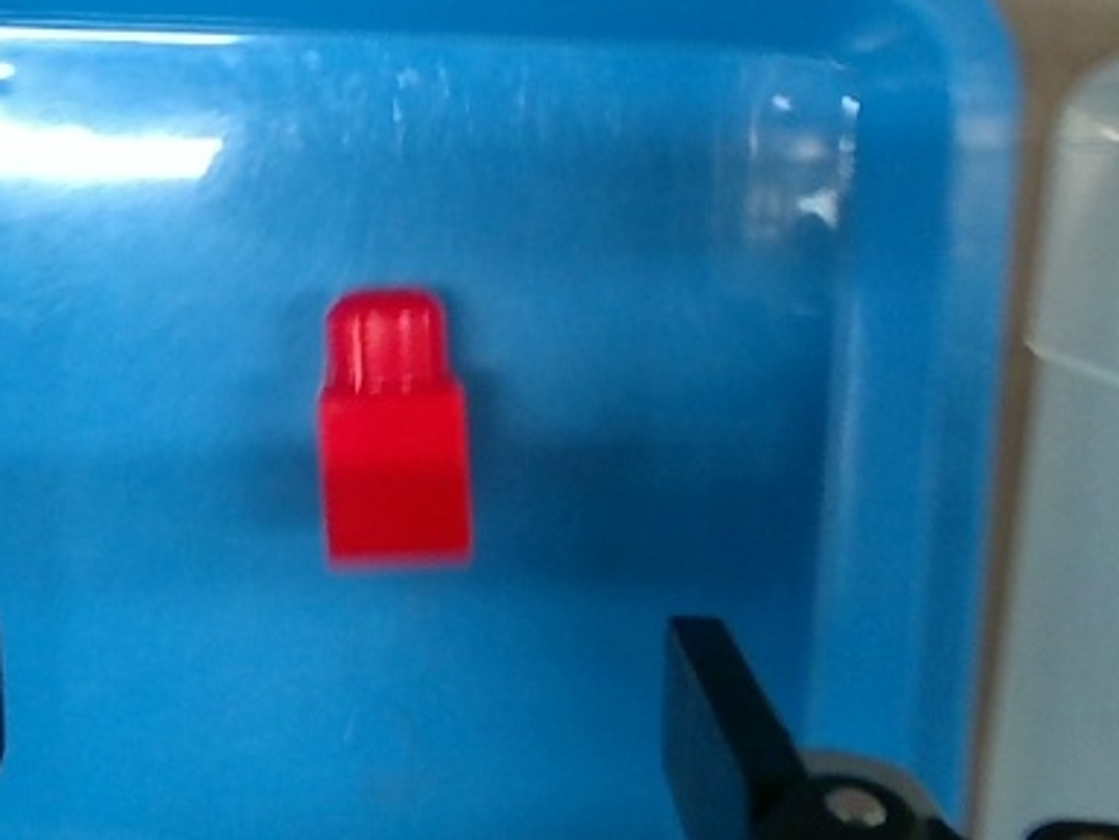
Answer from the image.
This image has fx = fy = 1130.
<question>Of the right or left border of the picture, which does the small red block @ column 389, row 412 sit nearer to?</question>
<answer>left</answer>
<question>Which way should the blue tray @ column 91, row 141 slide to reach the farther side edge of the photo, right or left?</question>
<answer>right</answer>
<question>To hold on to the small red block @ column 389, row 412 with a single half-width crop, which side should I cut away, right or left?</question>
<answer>right</answer>
